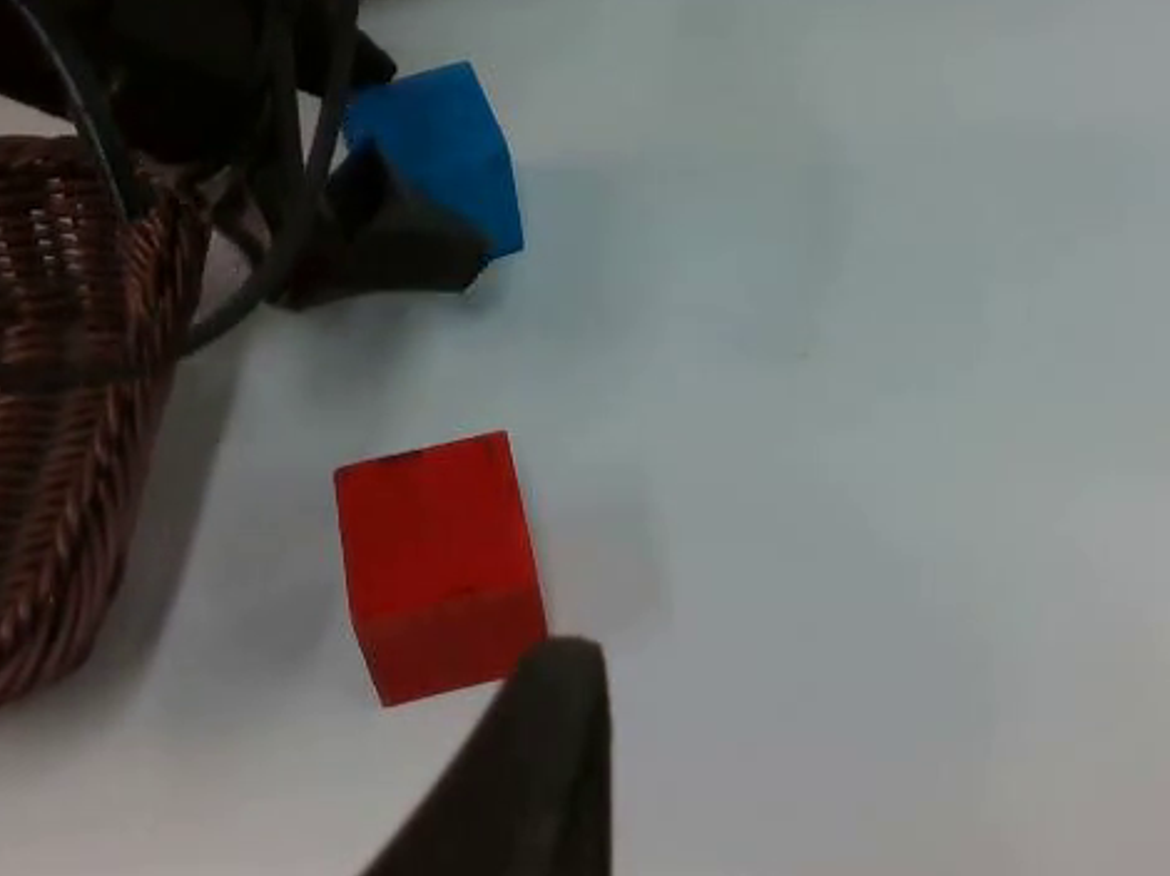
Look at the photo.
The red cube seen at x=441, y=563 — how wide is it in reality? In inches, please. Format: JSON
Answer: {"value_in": 1.9}
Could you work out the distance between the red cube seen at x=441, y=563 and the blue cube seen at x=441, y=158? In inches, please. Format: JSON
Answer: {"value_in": 5.9}
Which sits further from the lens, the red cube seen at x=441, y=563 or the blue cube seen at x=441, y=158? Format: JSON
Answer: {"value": "blue cube"}
